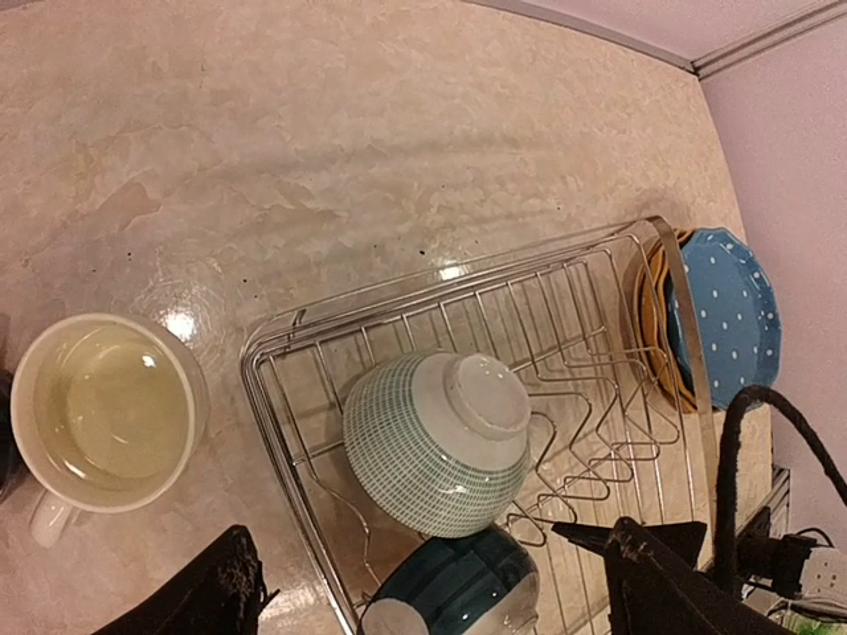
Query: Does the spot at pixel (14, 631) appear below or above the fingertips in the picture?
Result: below
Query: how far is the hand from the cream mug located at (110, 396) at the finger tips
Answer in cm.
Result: about 23.5 cm
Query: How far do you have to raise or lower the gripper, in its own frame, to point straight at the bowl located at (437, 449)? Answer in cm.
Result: down: 5.9 cm
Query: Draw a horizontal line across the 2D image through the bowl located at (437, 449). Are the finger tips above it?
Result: no
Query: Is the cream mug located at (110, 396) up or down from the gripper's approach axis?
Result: down
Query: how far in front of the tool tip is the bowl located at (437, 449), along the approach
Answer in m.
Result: about 0.100 m
